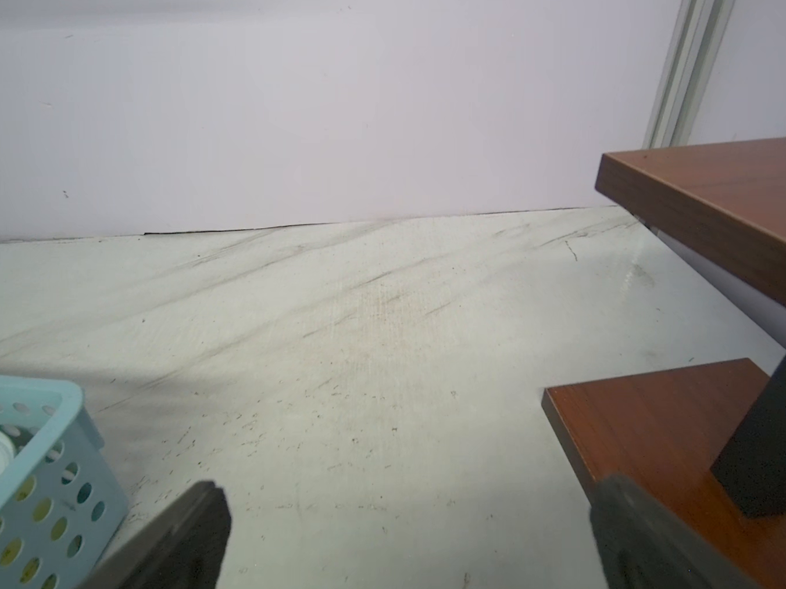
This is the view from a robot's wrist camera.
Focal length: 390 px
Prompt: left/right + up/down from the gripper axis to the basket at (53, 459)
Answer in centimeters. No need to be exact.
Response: left: 15, down: 5

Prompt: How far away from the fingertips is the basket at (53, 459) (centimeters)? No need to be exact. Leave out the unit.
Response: 16

